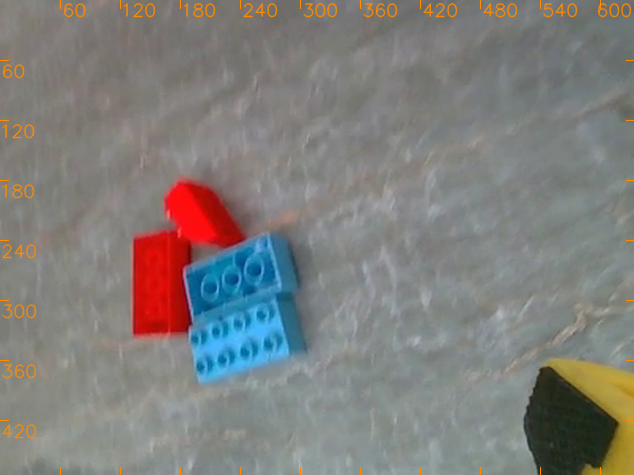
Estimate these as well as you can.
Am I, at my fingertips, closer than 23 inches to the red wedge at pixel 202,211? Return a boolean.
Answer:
true
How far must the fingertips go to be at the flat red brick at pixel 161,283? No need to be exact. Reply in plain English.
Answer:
Looks like 12 inches.
